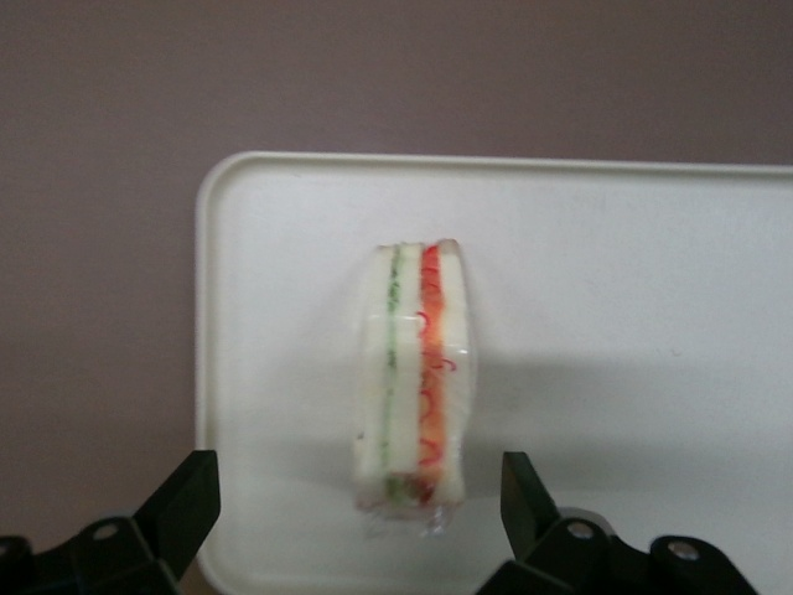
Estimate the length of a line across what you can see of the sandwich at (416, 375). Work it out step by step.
Real span: about 13.7 cm
Edges: (405, 519), (427, 244)
Apparent span = sqrt((427 - 405)^2 + (519 - 244)^2) = 276 px
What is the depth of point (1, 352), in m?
0.29
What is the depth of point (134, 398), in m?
0.29
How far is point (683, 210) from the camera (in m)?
0.28
